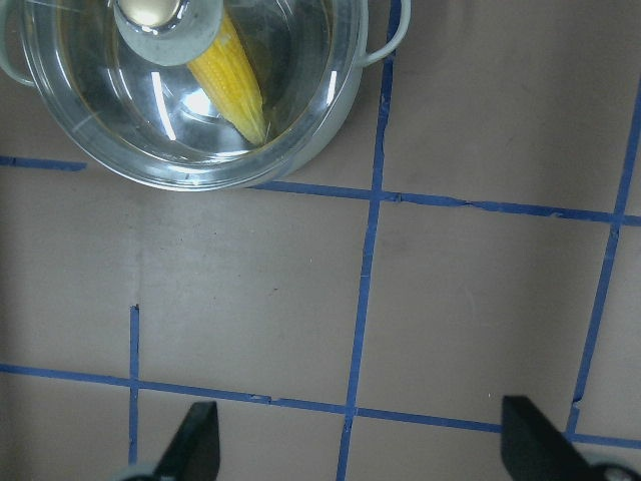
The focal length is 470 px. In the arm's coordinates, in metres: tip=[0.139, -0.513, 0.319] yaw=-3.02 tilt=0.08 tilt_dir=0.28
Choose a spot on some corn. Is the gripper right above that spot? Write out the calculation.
Corn: at (223, 72)
Spot straight below the gripper: (358, 257)
Error right in the picture ≈ -0.100 m
Error up in the picture ≈ 0.163 m
Picture right, in the arm's axes = (cos(yaw), sin(yaw)) = (cos(-3.02), sin(-3.02)) = (-0.993, -0.121)
Picture up, in the arm's axes = (-sin(yaw), cos(yaw)) = (0.121, -0.993)
Move = error right × picture right + error up × picture up = -0.100 × (-0.993, -0.121) + 0.163 × (0.121, -0.993) = (0.119, -0.150) m
Goal = tip + move = (0.139, -0.513) + (0.119, -0.150) = (0.258, -0.663) m
Length of the move = √(0.119² + (-0.150)²) = 0.191 m
Lined up (within 0.02 m)? 0.191 ≥ 0.02, so no
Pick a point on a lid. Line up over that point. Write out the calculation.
Lid: at (181, 110)
Spot straight below the gripper: (358, 257)
Error right in the picture ≈ -0.156 m
Error up in the picture ≈ 0.145 m
Picture right, in the arm's axes = (cos(yaw), sin(yaw)) = (cos(-3.02), sin(-3.02)) = (-0.993, -0.121)
Picture up, in the arm's axes = (-sin(yaw), cos(yaw)) = (0.121, -0.993)
Move = error right × picture right + error up × picture up = -0.156 × (-0.993, -0.121) + 0.145 × (0.121, -0.993) = (0.172, -0.125) m
Goal = tip + move = (0.139, -0.513) + (0.172, -0.125) = (0.311, -0.638) m
Length of the move = √(0.172² + (-0.125)²) = 0.213 m
Lined up already (within 0.02 m)? 0.213 ≥ 0.02, so no
